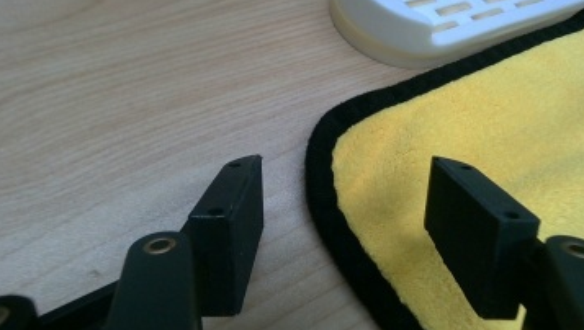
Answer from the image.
- How do pixel [476, 8] and pixel [35, 72] compare, which is closer to the camera?
- Pixel [35, 72].
- how far is pixel [35, 72] from pixel [525, 26] in real life
I need it in m.
- Roughly 0.217 meters.
- How far is pixel [12, 100] from where the picture was taken, in m?
- Roughly 0.126 meters.
- How far from the camera would you say pixel [525, 26] is, in m?
- Roughly 0.171 meters.
